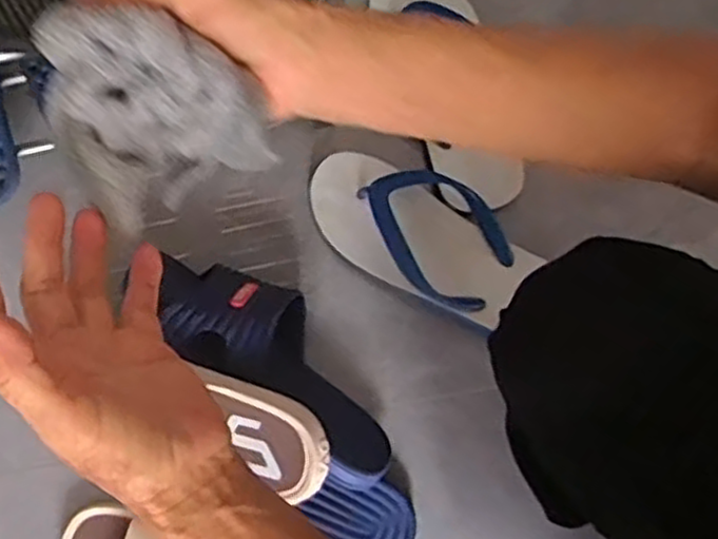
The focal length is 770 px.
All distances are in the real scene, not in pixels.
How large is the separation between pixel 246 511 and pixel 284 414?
0.23m

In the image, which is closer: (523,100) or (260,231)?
(523,100)

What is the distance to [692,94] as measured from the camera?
351 mm

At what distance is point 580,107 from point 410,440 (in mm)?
389

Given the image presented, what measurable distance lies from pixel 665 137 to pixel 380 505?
15.22 inches

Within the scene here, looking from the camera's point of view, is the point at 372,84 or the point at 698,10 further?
the point at 698,10

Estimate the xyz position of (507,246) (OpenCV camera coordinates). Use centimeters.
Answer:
(12.9, -2.1, 69.7)

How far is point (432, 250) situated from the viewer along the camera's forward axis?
69.2cm

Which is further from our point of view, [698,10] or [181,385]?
[698,10]

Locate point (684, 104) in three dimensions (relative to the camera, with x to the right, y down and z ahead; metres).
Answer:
(0.140, -0.071, 0.351)

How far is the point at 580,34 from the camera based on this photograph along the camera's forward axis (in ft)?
1.19

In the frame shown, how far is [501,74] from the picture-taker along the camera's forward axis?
0.35m

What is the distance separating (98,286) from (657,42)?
0.900ft

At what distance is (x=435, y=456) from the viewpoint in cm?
67.1

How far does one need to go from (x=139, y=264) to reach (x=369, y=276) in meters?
0.34

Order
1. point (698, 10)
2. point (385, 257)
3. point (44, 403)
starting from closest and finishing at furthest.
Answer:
point (44, 403)
point (385, 257)
point (698, 10)

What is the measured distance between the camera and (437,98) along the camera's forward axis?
35.5cm

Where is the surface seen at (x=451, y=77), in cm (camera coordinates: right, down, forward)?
(4.1, -8.5, 34.9)

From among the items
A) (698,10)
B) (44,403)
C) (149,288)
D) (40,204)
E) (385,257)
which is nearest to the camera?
(44,403)

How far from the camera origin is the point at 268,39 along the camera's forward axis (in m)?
0.33

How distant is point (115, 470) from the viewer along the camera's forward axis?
0.28 meters

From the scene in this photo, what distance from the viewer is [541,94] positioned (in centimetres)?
35.3

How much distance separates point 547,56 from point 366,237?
35.9 centimetres
